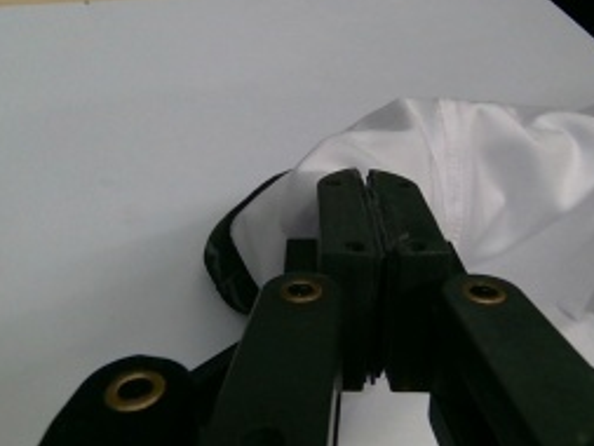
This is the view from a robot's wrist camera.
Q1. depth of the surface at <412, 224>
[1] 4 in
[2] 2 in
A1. 1

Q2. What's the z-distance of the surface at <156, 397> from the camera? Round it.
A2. 2 in

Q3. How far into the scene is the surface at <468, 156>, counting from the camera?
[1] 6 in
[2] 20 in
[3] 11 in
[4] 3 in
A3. 1

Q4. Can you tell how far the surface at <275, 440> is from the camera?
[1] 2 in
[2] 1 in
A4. 1

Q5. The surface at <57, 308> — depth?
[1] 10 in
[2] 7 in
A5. 2

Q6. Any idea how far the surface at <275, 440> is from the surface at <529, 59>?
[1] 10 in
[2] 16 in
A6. 2

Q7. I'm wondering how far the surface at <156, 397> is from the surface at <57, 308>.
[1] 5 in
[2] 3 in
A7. 1

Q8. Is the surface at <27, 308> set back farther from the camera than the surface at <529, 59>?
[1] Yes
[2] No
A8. 2

